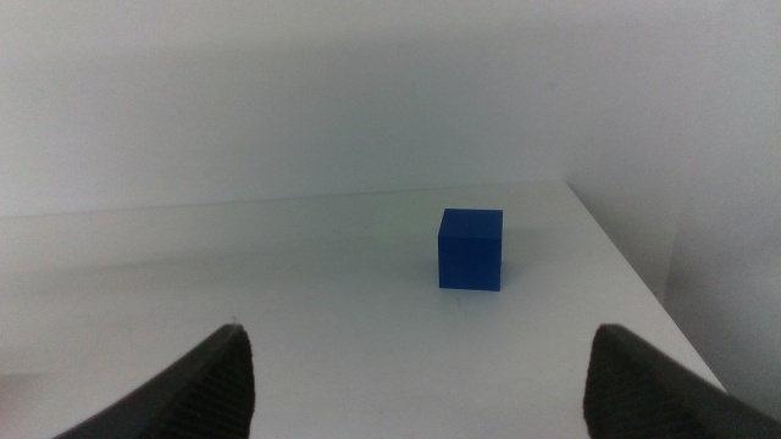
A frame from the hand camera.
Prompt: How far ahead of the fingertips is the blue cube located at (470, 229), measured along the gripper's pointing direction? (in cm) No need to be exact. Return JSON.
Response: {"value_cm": 32}

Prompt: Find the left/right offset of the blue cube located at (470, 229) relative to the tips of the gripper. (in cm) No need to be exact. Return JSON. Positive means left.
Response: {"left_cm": -6}

